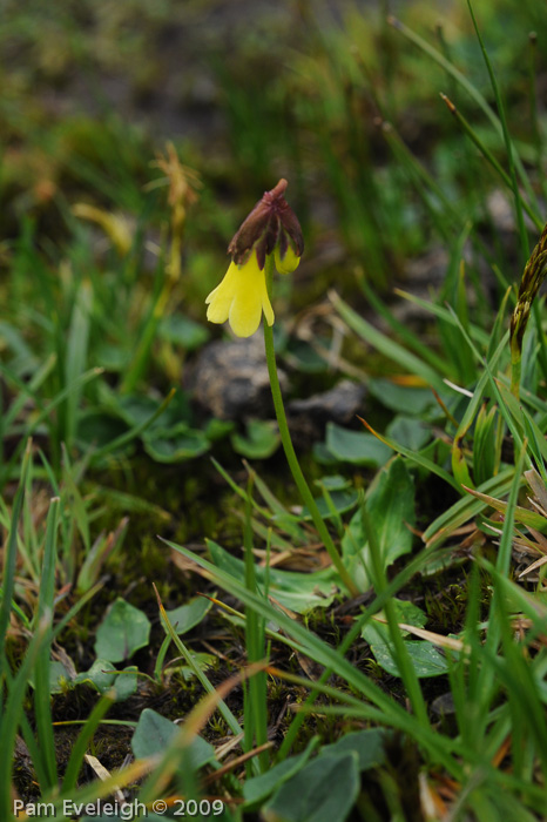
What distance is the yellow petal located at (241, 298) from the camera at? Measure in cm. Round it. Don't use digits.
twenty-six centimetres
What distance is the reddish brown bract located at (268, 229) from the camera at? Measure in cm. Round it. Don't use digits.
twenty-six centimetres
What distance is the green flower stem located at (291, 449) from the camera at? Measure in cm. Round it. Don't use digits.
twenty-eight centimetres
